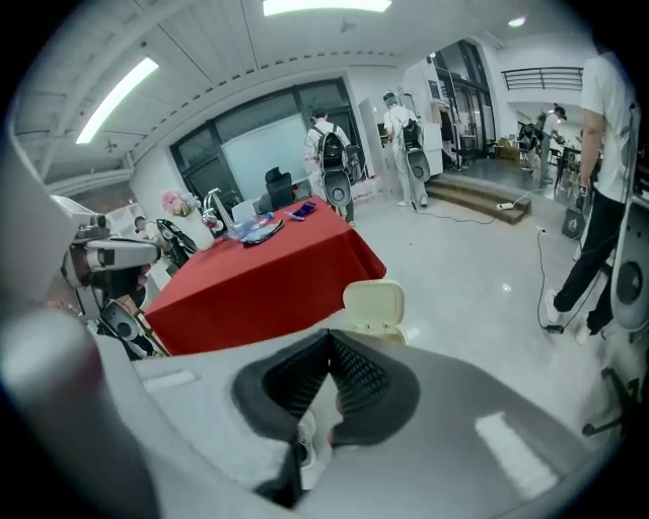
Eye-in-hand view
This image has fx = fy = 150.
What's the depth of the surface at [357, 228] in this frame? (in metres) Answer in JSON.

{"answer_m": 2.15}

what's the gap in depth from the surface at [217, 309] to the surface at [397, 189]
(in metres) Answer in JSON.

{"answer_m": 2.20}

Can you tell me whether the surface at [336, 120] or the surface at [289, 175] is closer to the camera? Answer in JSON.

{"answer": "surface at [289, 175]"}

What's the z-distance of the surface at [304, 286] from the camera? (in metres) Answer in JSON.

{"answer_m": 0.38}

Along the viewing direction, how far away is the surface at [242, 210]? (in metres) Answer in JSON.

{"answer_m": 2.44}

